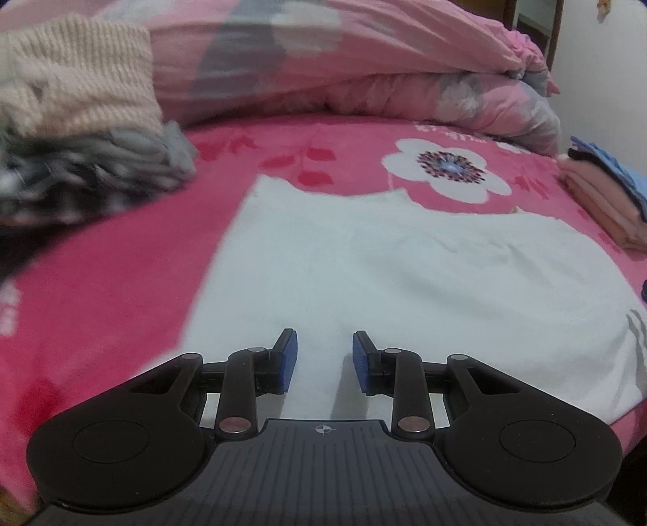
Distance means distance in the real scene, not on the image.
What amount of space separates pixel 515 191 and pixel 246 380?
0.542 m

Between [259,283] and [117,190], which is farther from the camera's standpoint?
[117,190]

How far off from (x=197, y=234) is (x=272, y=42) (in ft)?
1.222

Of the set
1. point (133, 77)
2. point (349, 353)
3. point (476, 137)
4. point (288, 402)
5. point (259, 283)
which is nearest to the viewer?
point (288, 402)

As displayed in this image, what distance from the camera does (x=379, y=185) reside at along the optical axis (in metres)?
0.389

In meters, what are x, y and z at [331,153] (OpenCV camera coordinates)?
(0.010, -0.177, 0.448)

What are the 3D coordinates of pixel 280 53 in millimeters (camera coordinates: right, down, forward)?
(-75, -361, 418)

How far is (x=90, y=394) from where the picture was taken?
0.131 m

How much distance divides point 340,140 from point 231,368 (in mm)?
478

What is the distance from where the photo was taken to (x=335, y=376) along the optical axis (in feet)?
0.543

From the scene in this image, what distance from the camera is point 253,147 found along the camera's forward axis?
0.442 metres

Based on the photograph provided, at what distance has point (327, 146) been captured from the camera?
46.6cm

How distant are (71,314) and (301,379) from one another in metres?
0.183

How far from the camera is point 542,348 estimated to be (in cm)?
18.7

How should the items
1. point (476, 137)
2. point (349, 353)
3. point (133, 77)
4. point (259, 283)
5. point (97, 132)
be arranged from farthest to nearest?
point (476, 137) → point (133, 77) → point (97, 132) → point (259, 283) → point (349, 353)

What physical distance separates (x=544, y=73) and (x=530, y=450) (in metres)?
1.169

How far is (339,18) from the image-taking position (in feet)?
1.294

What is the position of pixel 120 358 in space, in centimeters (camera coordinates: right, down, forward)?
(-13.1, 5.8, 15.6)

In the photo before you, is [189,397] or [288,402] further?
[288,402]

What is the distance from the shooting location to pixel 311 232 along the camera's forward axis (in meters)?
0.257

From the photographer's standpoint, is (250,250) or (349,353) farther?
(250,250)

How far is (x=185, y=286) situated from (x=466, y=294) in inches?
8.48

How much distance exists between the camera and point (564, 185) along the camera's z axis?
0.554 metres
